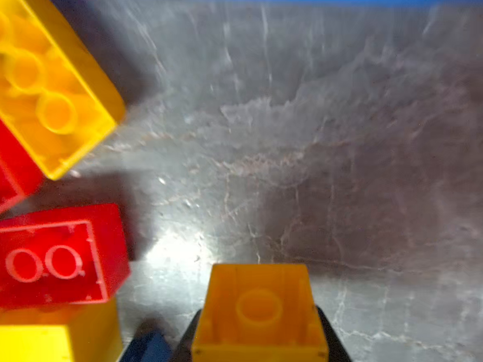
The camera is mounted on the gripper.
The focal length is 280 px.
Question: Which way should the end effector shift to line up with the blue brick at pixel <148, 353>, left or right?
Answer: left

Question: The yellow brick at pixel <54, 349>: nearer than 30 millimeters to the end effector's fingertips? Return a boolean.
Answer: False

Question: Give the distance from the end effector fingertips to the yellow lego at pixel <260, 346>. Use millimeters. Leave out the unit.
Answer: 26

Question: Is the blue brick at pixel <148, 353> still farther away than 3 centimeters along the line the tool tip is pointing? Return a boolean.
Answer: False

